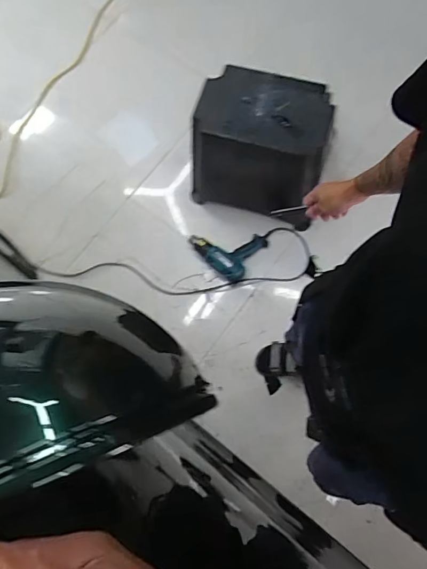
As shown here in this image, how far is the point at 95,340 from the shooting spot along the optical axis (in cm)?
27.0

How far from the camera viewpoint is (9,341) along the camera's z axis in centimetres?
23.9

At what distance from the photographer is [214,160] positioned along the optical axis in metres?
1.272

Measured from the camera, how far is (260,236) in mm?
1546

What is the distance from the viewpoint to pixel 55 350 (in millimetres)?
245

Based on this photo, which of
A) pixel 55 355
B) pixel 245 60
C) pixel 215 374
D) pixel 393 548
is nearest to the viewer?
pixel 55 355

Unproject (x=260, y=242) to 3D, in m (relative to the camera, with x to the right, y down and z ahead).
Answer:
(0.166, -0.151, 1.499)

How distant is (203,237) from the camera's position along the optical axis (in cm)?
150.4

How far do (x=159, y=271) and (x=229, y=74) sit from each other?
67.0 centimetres

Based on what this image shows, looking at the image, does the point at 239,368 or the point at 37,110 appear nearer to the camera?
the point at 239,368

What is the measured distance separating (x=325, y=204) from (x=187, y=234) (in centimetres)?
82.9

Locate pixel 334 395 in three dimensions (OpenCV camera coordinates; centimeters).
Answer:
(13.9, 12.7, 48.2)

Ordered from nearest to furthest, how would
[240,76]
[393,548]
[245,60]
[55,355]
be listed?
[55,355], [393,548], [240,76], [245,60]

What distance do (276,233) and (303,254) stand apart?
0.119m

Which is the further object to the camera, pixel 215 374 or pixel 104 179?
pixel 104 179

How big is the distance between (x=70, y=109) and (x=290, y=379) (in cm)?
147.8

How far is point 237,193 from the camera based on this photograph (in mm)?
1366

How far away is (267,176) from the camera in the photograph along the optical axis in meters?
1.285

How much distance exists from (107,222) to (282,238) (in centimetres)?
64.6

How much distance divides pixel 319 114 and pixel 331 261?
1.623 ft

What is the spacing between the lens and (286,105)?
3.893 feet

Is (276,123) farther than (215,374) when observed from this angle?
No

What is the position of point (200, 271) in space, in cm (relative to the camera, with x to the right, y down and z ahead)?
(-4.6, -4.5, 149.8)
